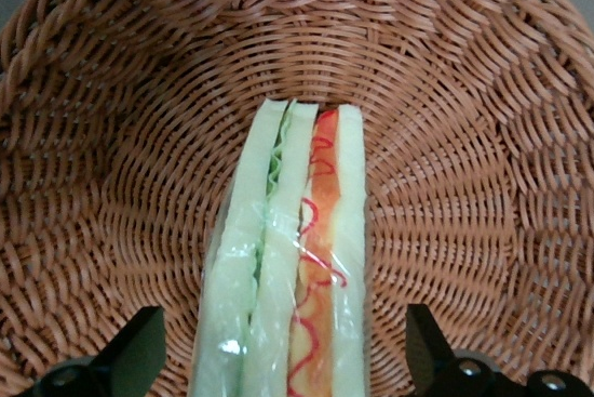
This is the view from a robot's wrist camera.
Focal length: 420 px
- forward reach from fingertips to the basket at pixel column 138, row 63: 4.4 centimeters
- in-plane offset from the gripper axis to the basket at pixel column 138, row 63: 8.1 centimeters to the left, 9.6 centimeters up
